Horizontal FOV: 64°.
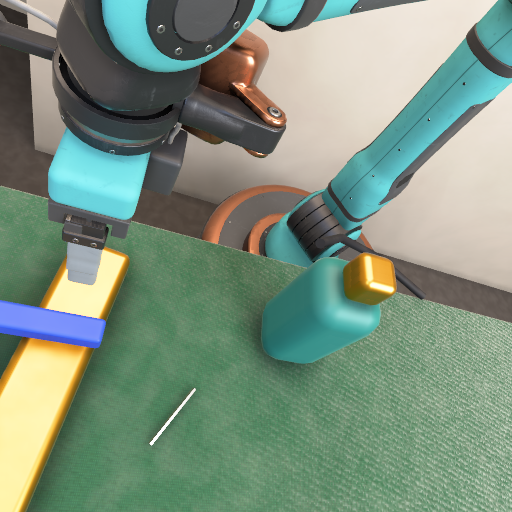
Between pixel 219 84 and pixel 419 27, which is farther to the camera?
pixel 419 27

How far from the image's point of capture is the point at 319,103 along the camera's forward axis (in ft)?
4.039

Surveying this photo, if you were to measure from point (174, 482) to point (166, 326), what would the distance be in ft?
0.658

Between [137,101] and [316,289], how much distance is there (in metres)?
0.350

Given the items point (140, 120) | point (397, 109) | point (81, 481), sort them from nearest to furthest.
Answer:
point (140, 120) → point (81, 481) → point (397, 109)

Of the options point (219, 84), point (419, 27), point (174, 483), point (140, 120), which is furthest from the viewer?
point (419, 27)

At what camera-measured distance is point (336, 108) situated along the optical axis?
1.243m

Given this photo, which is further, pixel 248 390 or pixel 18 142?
pixel 18 142

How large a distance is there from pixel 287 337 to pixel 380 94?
0.918m

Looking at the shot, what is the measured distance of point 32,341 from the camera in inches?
18.59

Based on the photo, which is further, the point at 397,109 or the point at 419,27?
the point at 397,109

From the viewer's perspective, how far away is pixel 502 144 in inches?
52.30

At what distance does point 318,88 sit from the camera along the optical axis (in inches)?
46.73

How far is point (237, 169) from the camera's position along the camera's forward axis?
1.497 metres

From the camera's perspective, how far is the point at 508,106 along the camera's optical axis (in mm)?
1204

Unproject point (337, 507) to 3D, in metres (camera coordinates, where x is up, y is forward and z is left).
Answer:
(-0.352, 0.575, -0.114)

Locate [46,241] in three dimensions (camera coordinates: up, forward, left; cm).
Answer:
(2.1, 58.2, 29.7)

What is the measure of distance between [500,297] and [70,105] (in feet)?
7.875

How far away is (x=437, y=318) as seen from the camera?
826 millimetres

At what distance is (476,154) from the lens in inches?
54.00

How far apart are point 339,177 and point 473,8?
22.91 inches

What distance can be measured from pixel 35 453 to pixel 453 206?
1.605 metres

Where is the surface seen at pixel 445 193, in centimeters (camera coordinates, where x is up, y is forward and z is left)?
(23.6, 154.8, -71.5)
